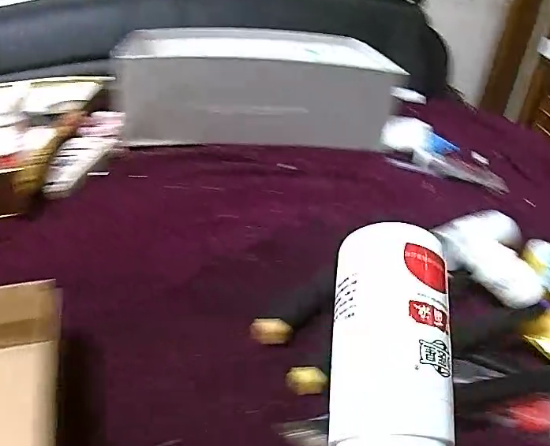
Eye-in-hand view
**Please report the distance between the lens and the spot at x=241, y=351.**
26 centimetres

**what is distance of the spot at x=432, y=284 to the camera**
11 centimetres

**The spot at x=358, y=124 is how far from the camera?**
51 centimetres

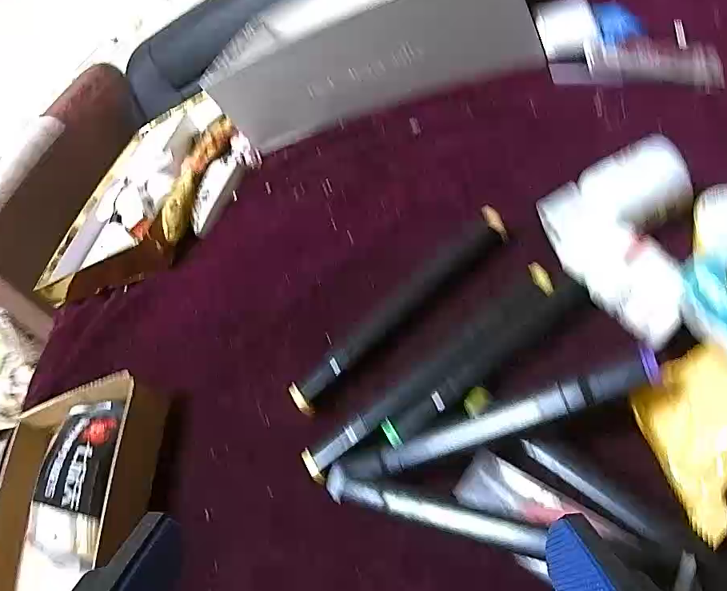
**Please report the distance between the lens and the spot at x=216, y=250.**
42 centimetres

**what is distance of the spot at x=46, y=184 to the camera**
127 centimetres

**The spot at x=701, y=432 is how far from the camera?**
14 centimetres

